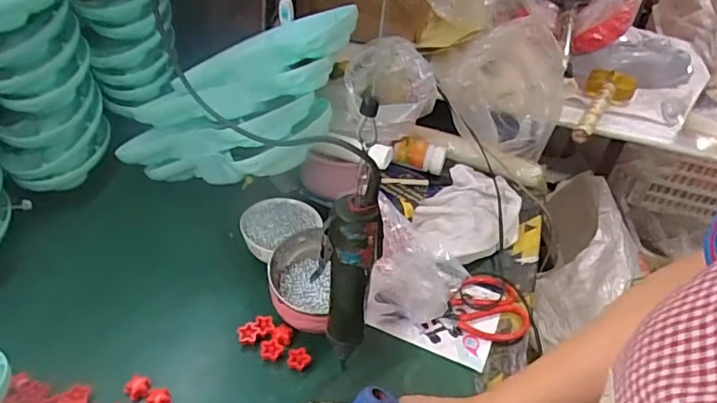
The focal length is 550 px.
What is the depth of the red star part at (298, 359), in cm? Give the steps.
Opposite edges: (287, 359), (312, 359)
True size across the line of sight ≈ 3.0 cm
Apparent size = 312 − 287 = 25 px
Distance = focal length × true size ÷ apparent size = 550 × 3.0 ÷ 25 = 66.0 cm
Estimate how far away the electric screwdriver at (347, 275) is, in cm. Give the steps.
Opposite edges: (371, 160), (334, 349)
True size across the line of sight ≈ 18.8 cm
Apparent size = √((371 − 334)² + (349 − 160)²) = 193 px
Distance = focal length × true size ÷ apparent size = 550 × 18.8 ÷ 193 = 53.6 cm
